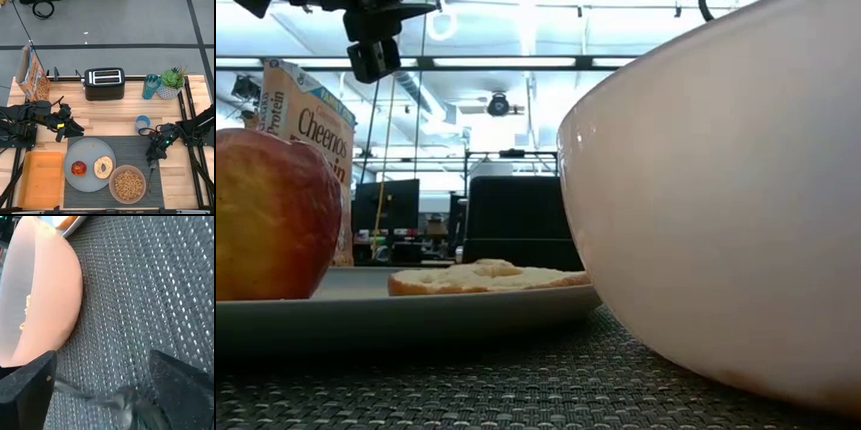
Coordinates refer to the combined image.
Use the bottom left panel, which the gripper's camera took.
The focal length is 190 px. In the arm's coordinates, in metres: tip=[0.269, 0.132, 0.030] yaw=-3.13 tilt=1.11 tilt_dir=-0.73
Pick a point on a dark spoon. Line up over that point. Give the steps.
Dark spoon: pixel (105, 400)
Going straight down, the gripper lands at: (152, 360)
Offset right in the image: about -0.050 m
Offset up in the image: about -0.029 m
Image right, in the arm's axes = (cos(yaw), sin(yaw)) = (cos(-3.13), sin(-3.13)) = (-1.000, -0.012)
Image up, in the arm's axes = (-sin(yaw), cos(yaw)) = (0.012, -1.000)
Move = offset right * image right + offset up * image up = -0.050 * (-1.000, -0.012) + (-0.029) * (0.012, -1.000) = (0.050, 0.030) m
Goal = tip + move = (0.269, 0.132) + (0.050, 0.030) = (0.319, 0.162) m
Length of the move = sqrt(0.050^2 + 0.030^2) = 0.058 m
Lined up to begin with (within 0.02 m)? 0.058 >= 0.02, so no
